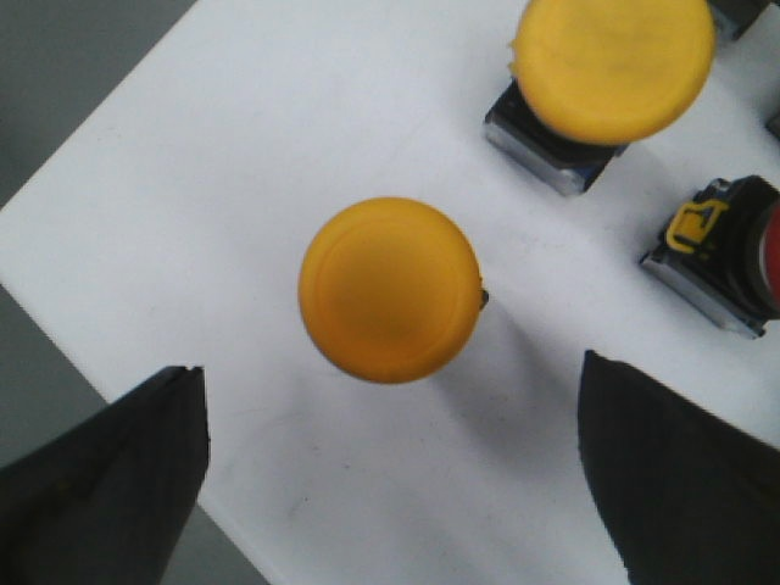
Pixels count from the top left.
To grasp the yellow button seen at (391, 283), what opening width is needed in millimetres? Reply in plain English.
The real-world width of the yellow button seen at (391, 283) is close to 38 mm.
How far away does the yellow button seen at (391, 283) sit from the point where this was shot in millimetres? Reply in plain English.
From the viewpoint of this photo, the yellow button seen at (391, 283) is 122 mm away.
